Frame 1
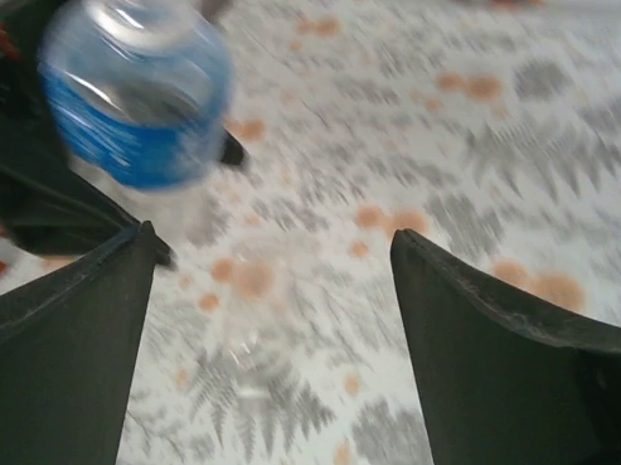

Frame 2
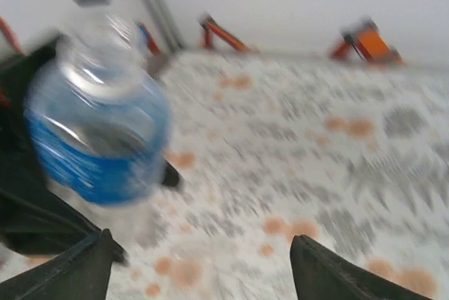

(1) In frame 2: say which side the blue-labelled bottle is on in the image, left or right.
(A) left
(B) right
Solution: (A)
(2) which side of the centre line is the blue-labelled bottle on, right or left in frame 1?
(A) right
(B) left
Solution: (B)
